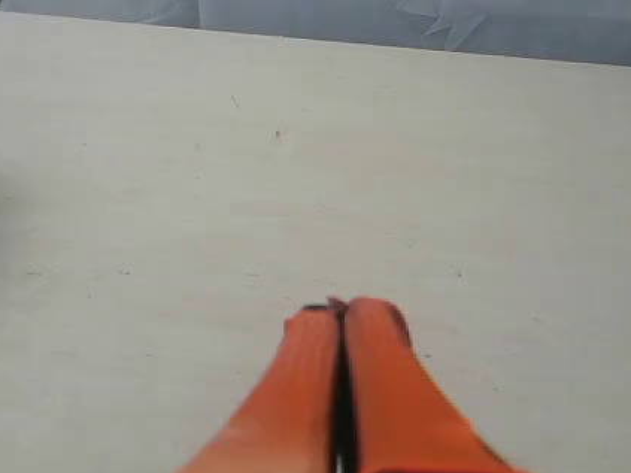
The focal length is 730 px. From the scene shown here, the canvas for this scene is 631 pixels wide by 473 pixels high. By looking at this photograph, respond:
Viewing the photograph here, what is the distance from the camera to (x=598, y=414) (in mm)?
337

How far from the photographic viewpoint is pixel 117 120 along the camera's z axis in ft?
1.734

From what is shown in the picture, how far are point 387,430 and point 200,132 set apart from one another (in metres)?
0.457

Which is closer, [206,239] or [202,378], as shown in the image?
[202,378]

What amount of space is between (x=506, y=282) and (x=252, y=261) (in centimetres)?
14.0

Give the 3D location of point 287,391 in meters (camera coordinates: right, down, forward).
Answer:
(-0.003, 0.018, 0.090)

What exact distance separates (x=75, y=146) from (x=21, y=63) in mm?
145

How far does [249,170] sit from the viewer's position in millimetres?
482

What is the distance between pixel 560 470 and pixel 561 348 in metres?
0.070

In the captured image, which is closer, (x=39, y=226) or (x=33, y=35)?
(x=39, y=226)

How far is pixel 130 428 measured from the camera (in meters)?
0.325

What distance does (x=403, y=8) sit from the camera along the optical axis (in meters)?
0.697

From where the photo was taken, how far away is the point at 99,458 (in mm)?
314

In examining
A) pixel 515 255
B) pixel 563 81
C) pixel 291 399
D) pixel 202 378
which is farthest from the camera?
pixel 563 81

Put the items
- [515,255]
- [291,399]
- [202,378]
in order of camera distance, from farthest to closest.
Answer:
[515,255] → [202,378] → [291,399]

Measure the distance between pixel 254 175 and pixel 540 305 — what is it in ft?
0.644

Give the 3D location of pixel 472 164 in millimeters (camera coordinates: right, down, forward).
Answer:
(107, -49, 498)

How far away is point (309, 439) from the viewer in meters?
0.080

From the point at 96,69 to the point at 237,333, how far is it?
0.318 meters

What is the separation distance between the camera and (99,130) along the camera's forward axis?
1.695ft

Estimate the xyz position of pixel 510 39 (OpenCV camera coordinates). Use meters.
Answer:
(0.193, -0.194, 0.704)

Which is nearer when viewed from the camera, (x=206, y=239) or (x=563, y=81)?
(x=206, y=239)

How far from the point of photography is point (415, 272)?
0.409 m
